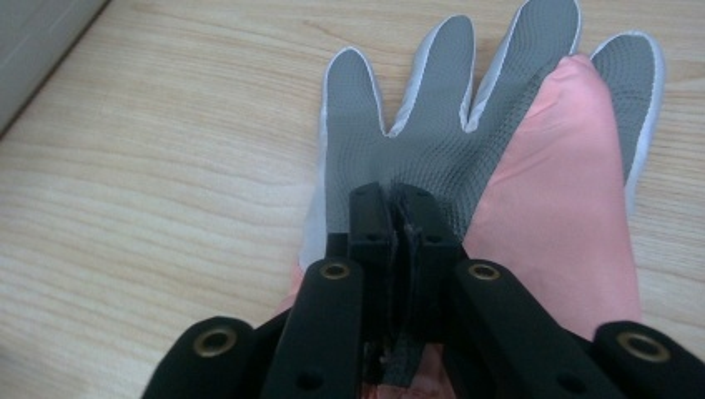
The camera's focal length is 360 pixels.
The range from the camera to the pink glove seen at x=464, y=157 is 11.9 cm.
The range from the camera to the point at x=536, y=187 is 9.3 cm.
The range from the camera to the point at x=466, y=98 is 13.3 cm.
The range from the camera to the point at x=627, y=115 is 9.5 cm.
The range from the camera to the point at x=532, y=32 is 12.2 cm.
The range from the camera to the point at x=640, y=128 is 9.3 cm.
